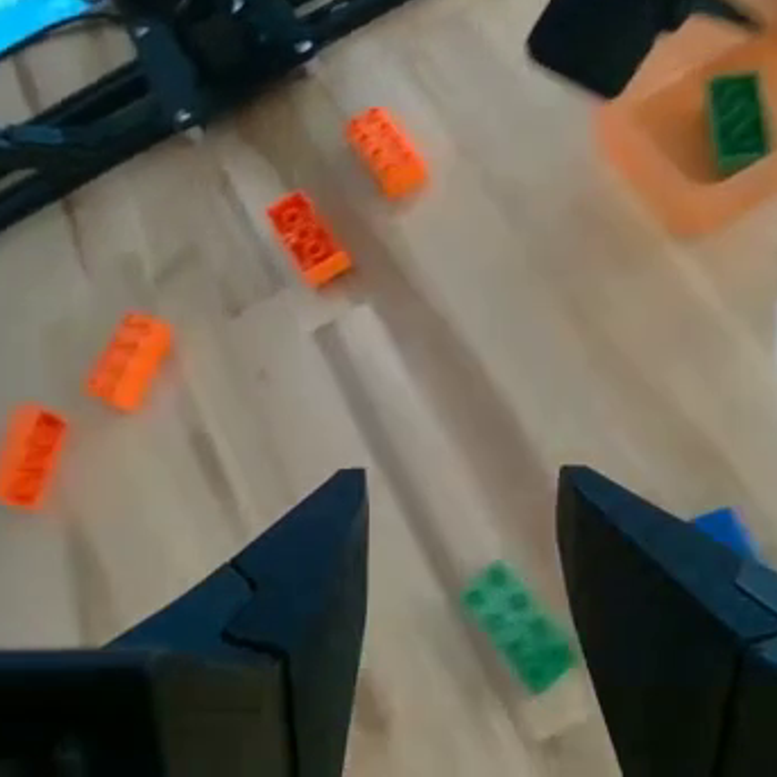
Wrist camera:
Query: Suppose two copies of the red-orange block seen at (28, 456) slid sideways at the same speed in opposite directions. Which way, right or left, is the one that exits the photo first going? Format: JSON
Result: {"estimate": "left"}
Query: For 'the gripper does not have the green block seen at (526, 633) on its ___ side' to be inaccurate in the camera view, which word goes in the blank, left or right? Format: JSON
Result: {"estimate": "right"}
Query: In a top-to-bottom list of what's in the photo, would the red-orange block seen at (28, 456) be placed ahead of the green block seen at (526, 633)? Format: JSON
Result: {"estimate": "yes"}
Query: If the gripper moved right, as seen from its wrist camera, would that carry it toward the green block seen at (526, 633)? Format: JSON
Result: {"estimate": "yes"}
